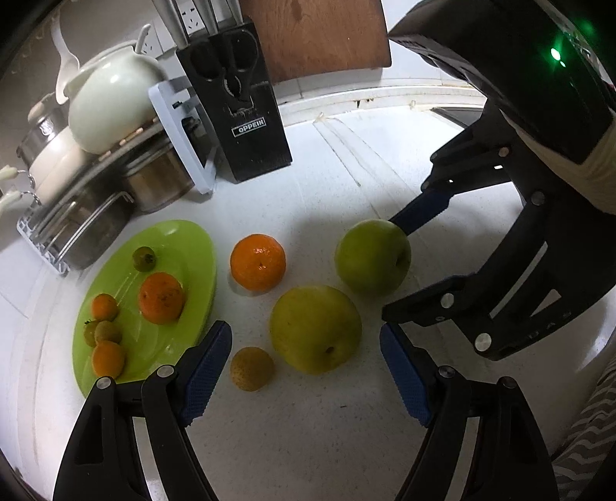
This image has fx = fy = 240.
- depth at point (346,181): 25.4 centimetres
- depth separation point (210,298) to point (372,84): 23.1 centimetres
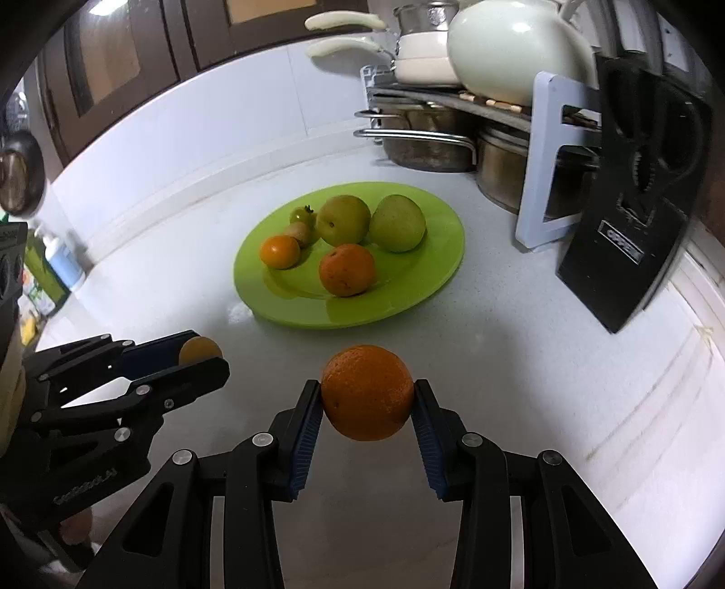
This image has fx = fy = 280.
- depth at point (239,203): 39.7 centimetres
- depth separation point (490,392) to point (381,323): 4.6 centimetres
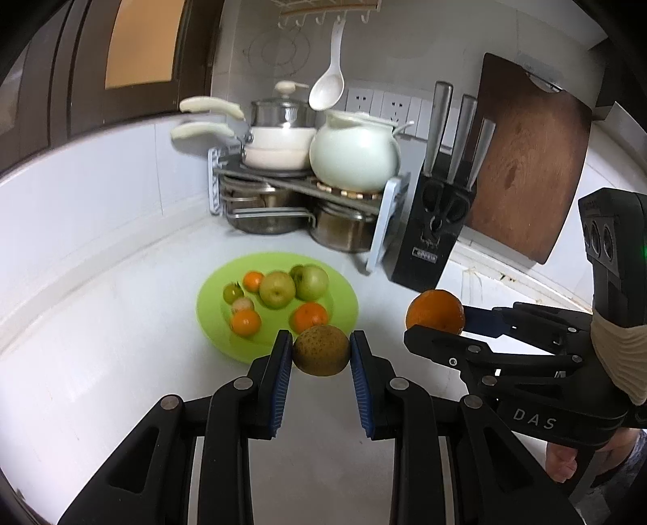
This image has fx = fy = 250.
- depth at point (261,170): 44.2 centimetres
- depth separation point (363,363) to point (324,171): 27.7 centimetres
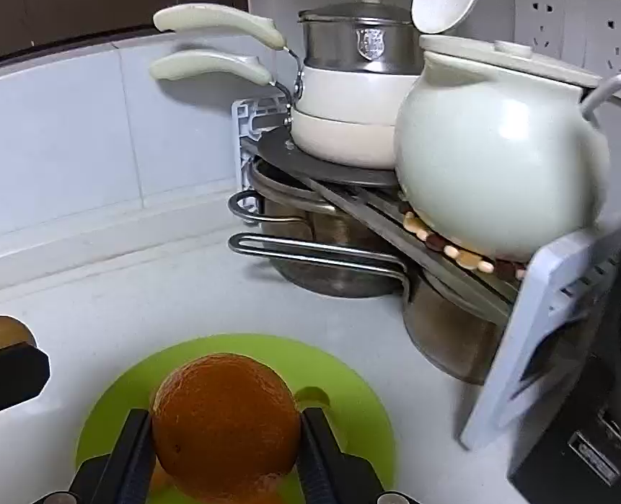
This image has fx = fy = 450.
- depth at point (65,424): 29.1 centimetres
